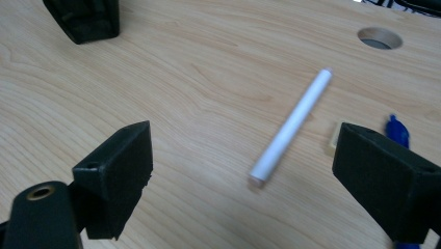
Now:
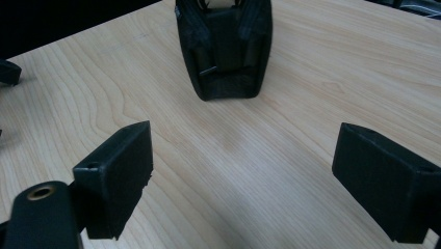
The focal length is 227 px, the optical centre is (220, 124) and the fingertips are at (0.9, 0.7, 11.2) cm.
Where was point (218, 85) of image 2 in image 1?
[83, 30]
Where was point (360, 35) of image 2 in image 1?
out of view
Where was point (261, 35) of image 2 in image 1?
out of view
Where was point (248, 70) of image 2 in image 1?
[101, 14]
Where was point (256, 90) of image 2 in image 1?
[116, 32]
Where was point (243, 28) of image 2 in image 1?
out of view
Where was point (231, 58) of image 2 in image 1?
[80, 4]
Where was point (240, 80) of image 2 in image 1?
[99, 24]
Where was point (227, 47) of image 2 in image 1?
out of view
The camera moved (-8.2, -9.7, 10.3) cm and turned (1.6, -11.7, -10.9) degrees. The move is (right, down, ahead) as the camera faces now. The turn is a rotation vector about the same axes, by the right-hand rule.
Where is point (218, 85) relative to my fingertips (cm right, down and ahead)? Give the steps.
In image 1: (83, 30)
Lens distortion: small
Corrected for the turn = (83, 30) rotated by (-1.6, 11.7, 10.9) degrees = (158, 27)
Parallax in x = 158 - 218 = -60 px
Pixels from centre = 158 - 220 = -62 px
Depth = (focal length × move right - pixels from centre × move ahead) / parallax = (227 × (-8.2) - (-62) × 10.3) / (-60) = (-1861.4 - (-638.6)) / (-60) = -1222.8 / (-60) = 20.4 cm
Right of the camera = (x - centre x) × depth / focal length = (218 - 220) × 20.4 / 227 = -0.2 cm
Down from the camera = (y - centre y) × depth / focal length = (85 - 124) × 20.4 / 227 = -3.5 cm
Offset = (right, down, depth) - fingertips = (-0.2, -3.5, 20.4) - (0.9, 0.7, 11.2) = (-1.1, -4.2, 9.2) cm
Between the fingers? no
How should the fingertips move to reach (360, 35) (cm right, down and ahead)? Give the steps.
In image 1: out of view, so can't triangulate
Estimated depth ≈ 26.6 cm
Right of the camera ≈ 16.6 cm
Down from the camera ≈ -10.5 cm
Offset = (right, down, depth) - fingertips = (16.6, -10.5, 26.6) - (0.9, 0.7, 11.2) = (15.7, -11.2, 15.4) cm
Between the fingers? no
